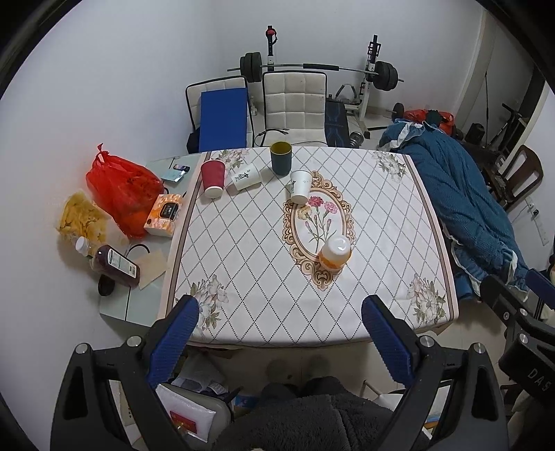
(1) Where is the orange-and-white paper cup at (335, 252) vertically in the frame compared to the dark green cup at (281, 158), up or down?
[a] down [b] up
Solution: a
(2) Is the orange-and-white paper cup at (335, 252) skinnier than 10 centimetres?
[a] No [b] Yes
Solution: b
